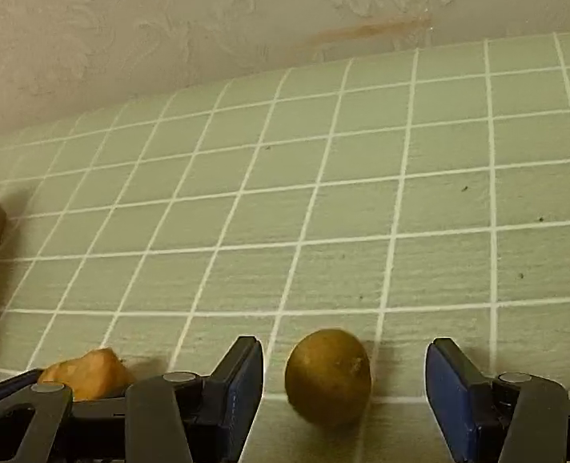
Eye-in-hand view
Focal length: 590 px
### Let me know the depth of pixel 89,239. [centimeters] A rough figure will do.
I'd say 29 centimeters.

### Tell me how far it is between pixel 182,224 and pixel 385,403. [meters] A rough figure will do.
Close to 0.14 meters.

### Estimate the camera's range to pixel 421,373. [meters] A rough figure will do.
Close to 0.18 meters.

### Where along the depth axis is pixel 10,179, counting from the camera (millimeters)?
Close to 377 millimeters.

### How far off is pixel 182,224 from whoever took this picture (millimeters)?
The depth is 275 millimeters.

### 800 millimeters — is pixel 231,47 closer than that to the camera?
Yes

